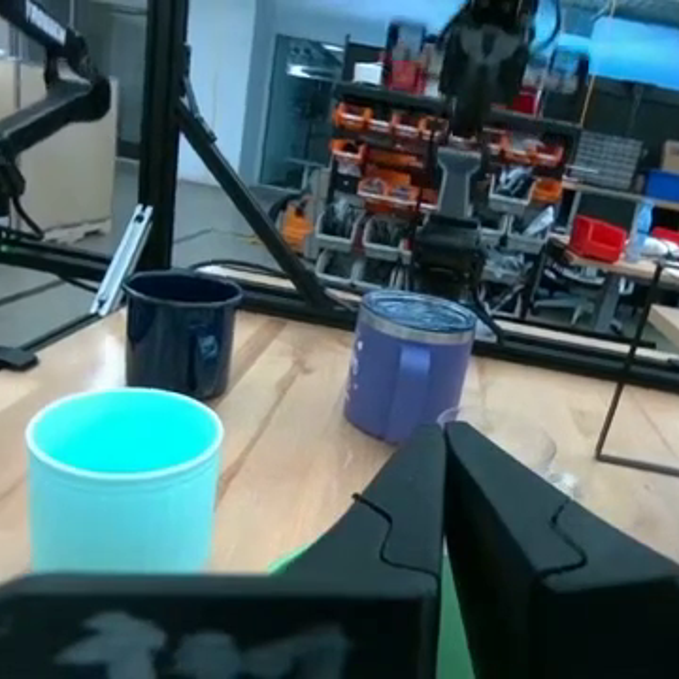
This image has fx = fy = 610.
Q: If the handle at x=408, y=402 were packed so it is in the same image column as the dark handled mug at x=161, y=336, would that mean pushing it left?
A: yes
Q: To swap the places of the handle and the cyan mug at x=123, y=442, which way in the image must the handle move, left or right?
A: left
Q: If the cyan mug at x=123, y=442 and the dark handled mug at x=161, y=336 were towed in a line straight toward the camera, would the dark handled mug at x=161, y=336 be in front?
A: no
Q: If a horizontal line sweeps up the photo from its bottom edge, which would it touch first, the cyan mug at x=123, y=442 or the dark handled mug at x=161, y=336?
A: the cyan mug
